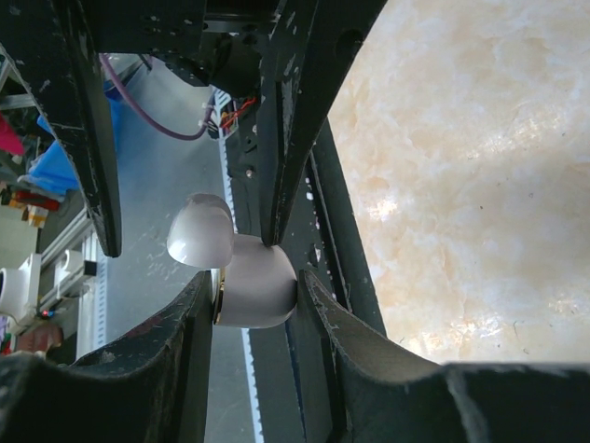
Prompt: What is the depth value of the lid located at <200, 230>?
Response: 129 millimetres.

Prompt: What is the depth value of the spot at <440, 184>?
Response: 328 millimetres.

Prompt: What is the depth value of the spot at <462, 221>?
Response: 310 millimetres.

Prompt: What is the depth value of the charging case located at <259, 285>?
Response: 136 millimetres.

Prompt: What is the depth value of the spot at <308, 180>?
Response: 426 millimetres.

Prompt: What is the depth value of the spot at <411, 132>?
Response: 356 millimetres.

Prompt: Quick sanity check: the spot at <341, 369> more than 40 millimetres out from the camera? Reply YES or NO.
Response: YES.

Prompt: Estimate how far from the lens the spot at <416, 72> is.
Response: 366 millimetres.

